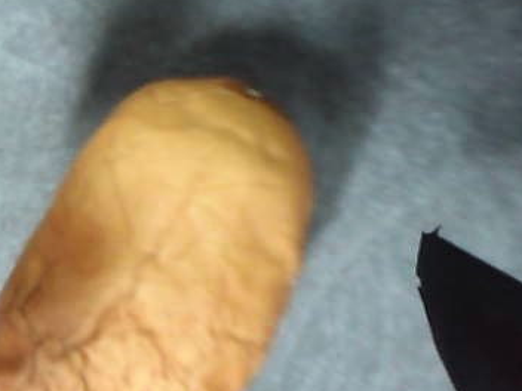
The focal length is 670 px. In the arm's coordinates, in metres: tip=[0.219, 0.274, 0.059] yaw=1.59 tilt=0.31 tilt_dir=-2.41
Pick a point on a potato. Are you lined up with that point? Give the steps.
Potato: pixel (150, 271)
Where the gripper would land: (176, 258)
Gap right in the image ≈ -0.003 m
Gap up in the image ≈ 0.001 m
Image right, in the arm's axes = (cos(yaw), sin(yaw)) = (cos(1.59), sin(1.59)) = (-0.019, 1.000)
Image up, in the arm's axes = (-sin(yaw), cos(yaw)) = (-1.000, -0.019)
Move = gap right × image right + gap up × image up = -0.003 × (-0.019, 1.000) + 0.001 × (-1.000, -0.019) = (-0.001, -0.003) m
Goal = tip + move = (0.219, 0.274) + (-0.001, -0.003) = (0.218, 0.271) m
Length of the move = √((-0.001)² + (-0.003)²) = 0.003 m
Lined up (within 0.02 m)? 0.003 < 0.02, so yes
